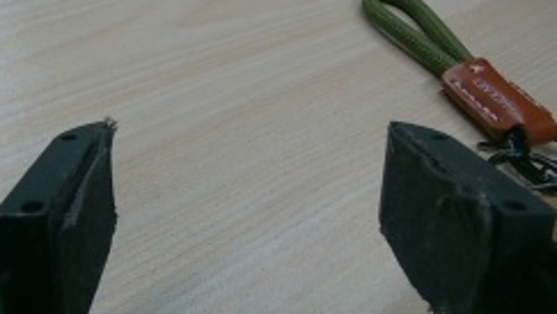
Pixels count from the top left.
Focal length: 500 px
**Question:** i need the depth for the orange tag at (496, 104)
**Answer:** 17.5 centimeters

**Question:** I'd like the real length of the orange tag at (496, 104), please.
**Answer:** 4.1 centimeters

